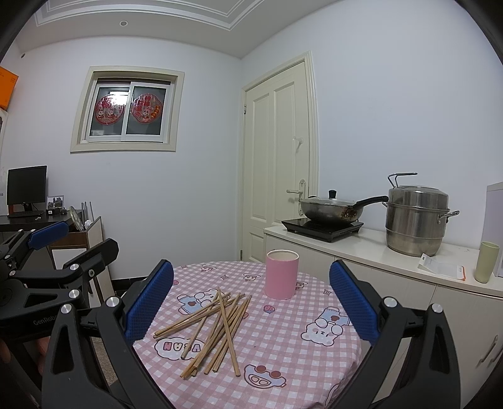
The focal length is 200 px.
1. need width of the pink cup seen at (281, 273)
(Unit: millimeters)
76 millimeters
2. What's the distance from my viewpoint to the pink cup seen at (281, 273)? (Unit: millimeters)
425 millimeters
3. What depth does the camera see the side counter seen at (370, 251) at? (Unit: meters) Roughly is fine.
0.57 meters
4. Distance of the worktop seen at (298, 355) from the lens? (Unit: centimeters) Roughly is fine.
25 centimeters
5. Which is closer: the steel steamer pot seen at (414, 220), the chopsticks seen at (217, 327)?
The chopsticks
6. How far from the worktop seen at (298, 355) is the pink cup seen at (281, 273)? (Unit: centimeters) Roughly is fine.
20 centimeters
